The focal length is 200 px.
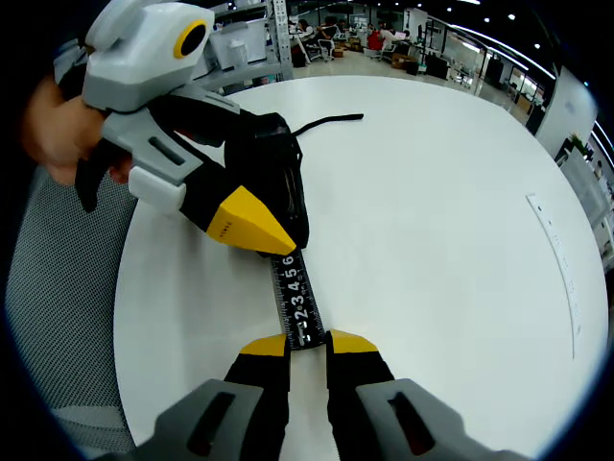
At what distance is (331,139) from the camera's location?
0.225m

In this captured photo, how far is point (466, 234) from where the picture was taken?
0.151 m

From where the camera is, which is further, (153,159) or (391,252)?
(391,252)

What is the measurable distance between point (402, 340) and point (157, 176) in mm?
173

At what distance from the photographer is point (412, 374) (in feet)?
0.338

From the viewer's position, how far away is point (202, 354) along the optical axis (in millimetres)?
117

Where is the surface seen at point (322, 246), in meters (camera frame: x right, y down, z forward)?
(0.009, 0.006, 0.156)

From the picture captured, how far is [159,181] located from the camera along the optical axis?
7.3 cm

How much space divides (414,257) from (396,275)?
0.074 feet

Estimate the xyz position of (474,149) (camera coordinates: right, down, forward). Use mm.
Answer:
(263, -143, 222)

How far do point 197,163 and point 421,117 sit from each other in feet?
1.128

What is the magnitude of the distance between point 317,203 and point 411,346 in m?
0.139

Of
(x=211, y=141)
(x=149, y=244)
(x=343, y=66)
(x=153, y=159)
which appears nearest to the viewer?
(x=153, y=159)

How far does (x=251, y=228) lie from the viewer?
3.85 inches

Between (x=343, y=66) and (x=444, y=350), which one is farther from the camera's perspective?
(x=343, y=66)

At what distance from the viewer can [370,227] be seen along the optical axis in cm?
16.2

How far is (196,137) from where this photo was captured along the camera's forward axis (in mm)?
136
